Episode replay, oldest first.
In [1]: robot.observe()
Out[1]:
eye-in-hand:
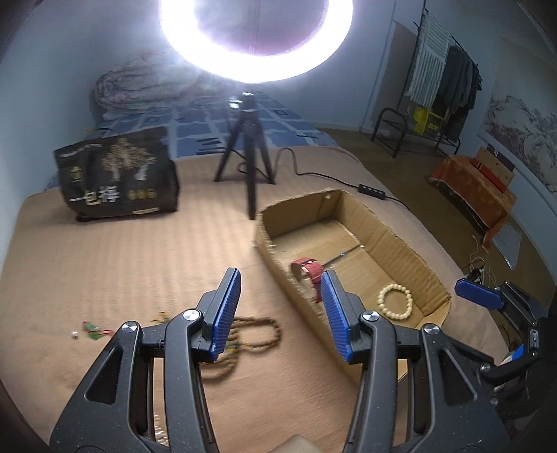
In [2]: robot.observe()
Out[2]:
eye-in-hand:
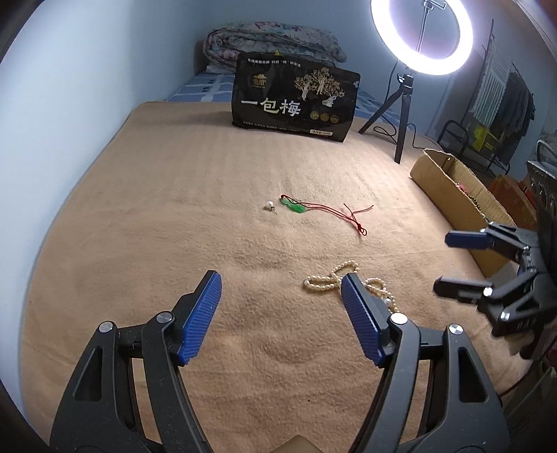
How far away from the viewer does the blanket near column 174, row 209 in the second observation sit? 22 centimeters
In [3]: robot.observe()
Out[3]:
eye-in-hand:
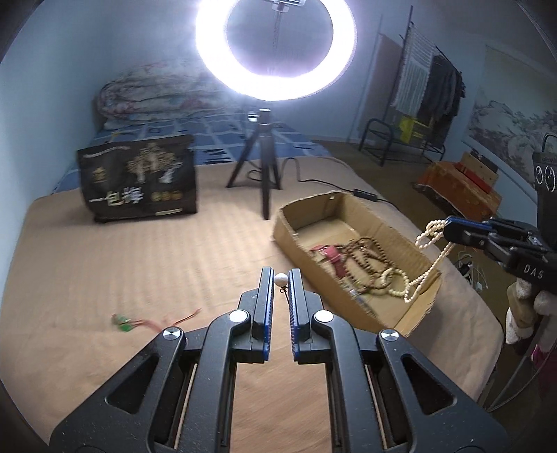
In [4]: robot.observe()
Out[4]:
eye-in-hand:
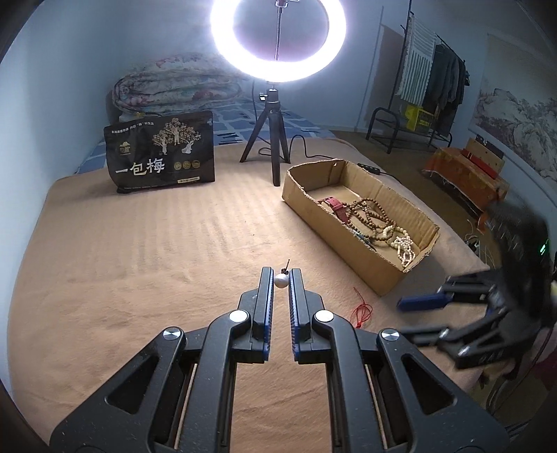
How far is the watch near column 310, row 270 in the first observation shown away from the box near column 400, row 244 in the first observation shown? 16 centimeters
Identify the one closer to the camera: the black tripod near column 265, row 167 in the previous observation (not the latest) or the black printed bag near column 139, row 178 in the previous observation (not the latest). the black printed bag
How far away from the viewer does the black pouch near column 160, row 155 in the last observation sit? 37 centimeters
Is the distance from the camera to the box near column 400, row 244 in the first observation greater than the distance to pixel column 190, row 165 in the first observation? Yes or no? no
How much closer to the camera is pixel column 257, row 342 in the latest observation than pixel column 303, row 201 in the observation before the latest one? 29 centimeters
